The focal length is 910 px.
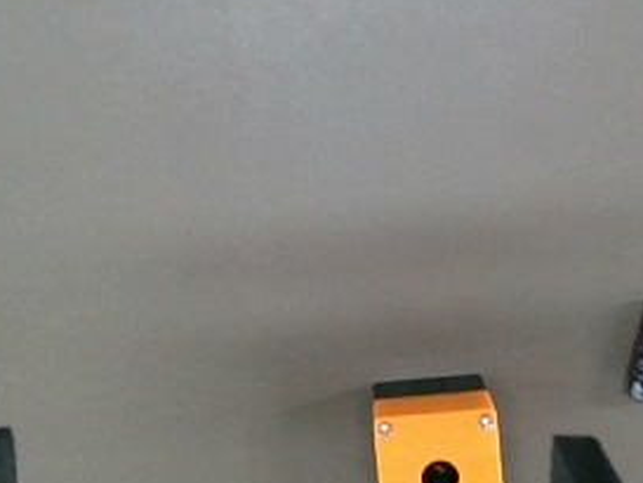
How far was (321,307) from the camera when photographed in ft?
1.95

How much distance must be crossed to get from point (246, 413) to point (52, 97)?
9.35 inches

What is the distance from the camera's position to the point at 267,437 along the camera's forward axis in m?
0.61

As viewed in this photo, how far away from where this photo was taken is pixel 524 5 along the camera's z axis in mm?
553

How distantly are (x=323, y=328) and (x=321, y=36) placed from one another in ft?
0.61

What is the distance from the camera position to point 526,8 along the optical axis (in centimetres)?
55.3

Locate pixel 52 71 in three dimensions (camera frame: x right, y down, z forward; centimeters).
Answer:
(-17.0, -10.8, 57.4)

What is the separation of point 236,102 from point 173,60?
0.158 feet

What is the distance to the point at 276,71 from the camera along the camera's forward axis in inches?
22.34

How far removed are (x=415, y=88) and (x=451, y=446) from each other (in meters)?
0.22

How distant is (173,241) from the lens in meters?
0.59

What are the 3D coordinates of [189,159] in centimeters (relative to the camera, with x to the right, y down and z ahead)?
(-8.3, -5.3, 58.0)

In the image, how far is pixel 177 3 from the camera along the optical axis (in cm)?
56.2

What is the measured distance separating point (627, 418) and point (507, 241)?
0.14m

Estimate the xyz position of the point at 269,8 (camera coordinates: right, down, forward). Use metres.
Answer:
(-0.032, -0.146, 0.560)

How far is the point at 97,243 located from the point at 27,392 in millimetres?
109

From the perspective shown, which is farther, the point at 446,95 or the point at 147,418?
the point at 147,418

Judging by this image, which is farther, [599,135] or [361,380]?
[361,380]

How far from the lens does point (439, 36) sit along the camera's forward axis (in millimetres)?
559

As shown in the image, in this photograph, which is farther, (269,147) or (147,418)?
(147,418)

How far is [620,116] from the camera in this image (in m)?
0.56
